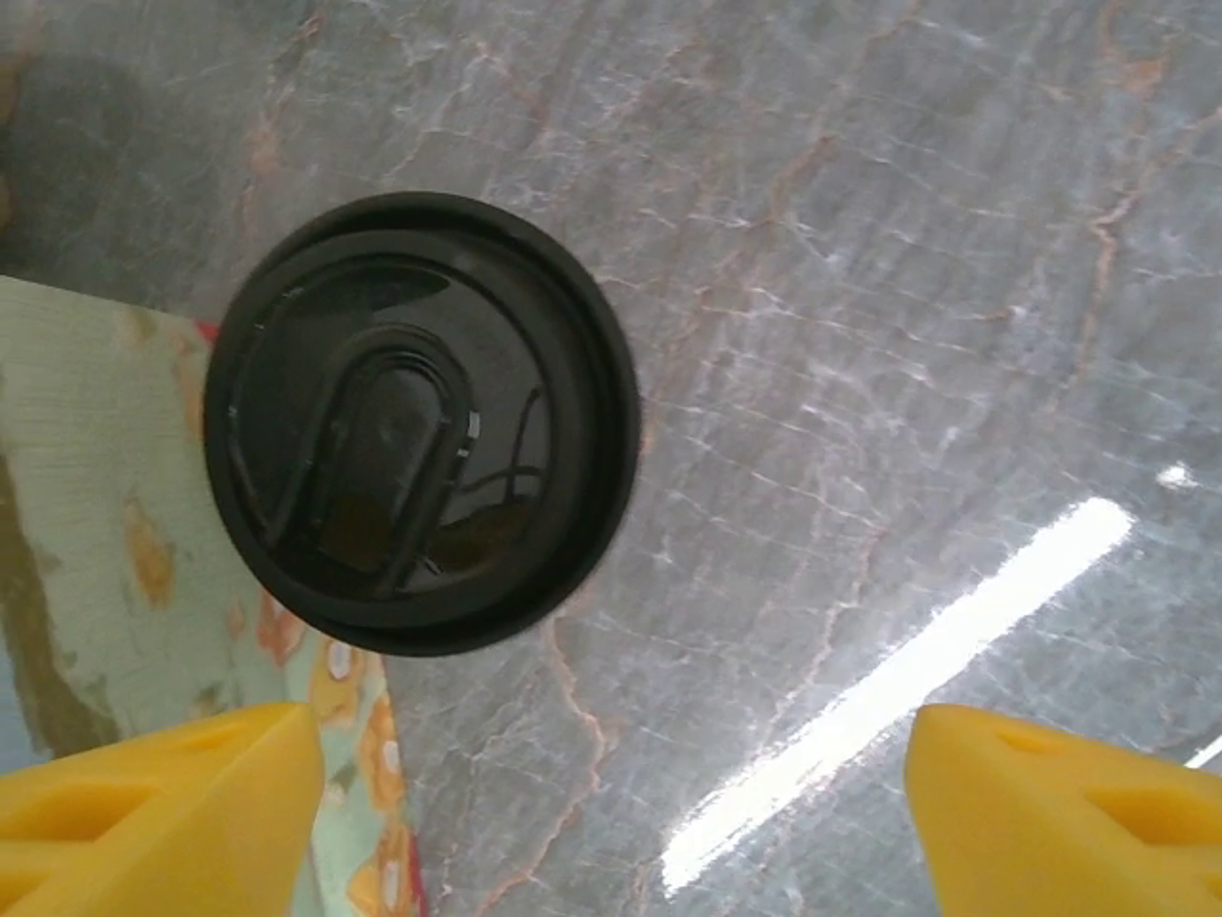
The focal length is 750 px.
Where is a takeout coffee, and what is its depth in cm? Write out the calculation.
Position in the image: (422, 423)
Edges: (393, 654), (450, 196)
Size in the image = sqrt((450 - 393)^2 + (654 - 196)^2) = 462 px
Actual size ≈ 8.8 cm
Depth = focal length * actual size / size in the image = 750 * 8.8 / 462 = 14.3 cm
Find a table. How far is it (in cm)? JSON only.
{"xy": [860, 287], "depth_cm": 23.9}
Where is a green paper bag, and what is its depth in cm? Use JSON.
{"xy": [96, 537], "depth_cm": 14.3}
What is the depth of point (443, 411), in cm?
13.1
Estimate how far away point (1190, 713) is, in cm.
23.1
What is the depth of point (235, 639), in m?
0.184
